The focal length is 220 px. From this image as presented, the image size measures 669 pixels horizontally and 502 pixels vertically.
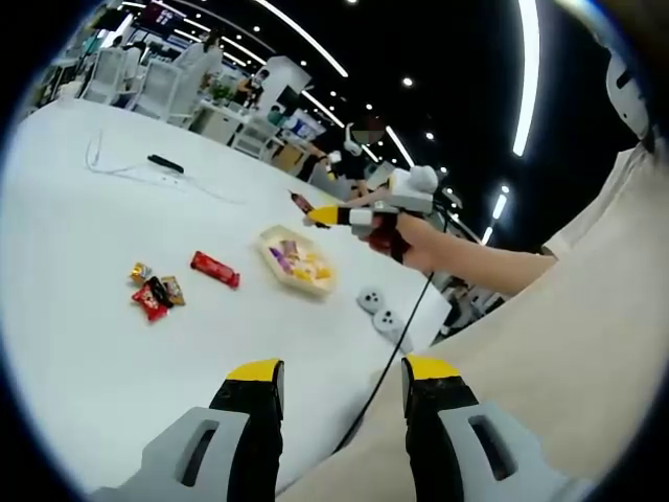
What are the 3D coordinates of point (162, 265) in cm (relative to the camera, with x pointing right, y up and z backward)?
(-25.2, -1.3, -24.4)

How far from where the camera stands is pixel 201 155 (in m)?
0.62

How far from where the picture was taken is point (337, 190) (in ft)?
5.50

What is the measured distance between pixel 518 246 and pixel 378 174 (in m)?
3.85

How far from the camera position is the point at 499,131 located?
235.0 centimetres

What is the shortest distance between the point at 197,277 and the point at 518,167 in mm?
4218

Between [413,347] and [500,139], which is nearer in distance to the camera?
[413,347]

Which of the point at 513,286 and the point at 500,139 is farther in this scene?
the point at 500,139

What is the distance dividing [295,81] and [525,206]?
19.526ft

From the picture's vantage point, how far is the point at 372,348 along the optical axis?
0.44 metres

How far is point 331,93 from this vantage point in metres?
4.68

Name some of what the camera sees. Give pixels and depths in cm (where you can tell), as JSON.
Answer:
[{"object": "container", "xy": [268, 247], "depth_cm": 43.2}, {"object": "red bar", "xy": [214, 269], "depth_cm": 30.2}, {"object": "candy bar", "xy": [303, 201]}]

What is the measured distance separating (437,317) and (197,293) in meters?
1.02

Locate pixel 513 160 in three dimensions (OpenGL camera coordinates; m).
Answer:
(2.895, 1.574, -2.561)

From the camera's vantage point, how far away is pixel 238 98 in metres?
2.86

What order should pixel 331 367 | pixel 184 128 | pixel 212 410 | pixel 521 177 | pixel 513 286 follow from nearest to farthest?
pixel 212 410
pixel 513 286
pixel 331 367
pixel 184 128
pixel 521 177

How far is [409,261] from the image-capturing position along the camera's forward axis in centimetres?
33.0

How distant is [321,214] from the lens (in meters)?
0.32
